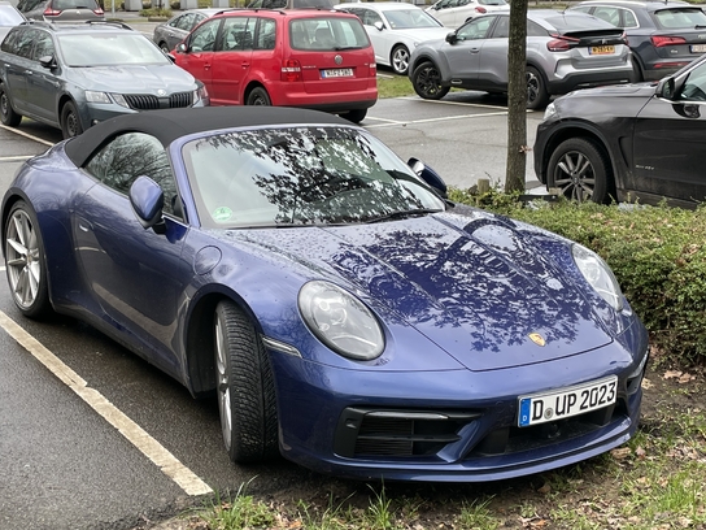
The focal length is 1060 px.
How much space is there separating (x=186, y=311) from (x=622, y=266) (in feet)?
8.37

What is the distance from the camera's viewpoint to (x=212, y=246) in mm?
4724

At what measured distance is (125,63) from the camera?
14.1 m

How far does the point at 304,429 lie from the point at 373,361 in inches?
14.9

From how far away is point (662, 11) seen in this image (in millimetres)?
18579

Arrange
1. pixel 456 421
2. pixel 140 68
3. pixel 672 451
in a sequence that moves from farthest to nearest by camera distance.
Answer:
1. pixel 140 68
2. pixel 672 451
3. pixel 456 421

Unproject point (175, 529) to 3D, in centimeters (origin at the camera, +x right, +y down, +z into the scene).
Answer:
(-66, 98, 397)

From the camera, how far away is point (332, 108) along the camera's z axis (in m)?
15.4

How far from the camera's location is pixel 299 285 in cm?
429

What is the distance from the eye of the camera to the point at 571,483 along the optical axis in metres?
4.28

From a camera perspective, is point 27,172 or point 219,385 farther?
point 27,172

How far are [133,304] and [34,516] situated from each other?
1.43 m

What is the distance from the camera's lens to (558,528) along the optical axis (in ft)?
13.0

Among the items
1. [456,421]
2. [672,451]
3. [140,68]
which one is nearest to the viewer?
[456,421]

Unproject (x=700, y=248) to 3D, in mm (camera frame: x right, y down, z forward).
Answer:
(1891, -88, 5819)

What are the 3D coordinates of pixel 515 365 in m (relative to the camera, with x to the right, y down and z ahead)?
(0.62, 0.38, 4.03)

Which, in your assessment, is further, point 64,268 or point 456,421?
point 64,268

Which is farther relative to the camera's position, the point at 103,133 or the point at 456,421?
the point at 103,133

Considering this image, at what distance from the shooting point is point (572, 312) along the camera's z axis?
4440 millimetres

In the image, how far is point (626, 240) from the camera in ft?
19.9

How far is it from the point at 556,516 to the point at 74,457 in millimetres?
2051

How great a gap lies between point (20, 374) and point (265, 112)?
1918 millimetres

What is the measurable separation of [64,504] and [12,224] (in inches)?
112
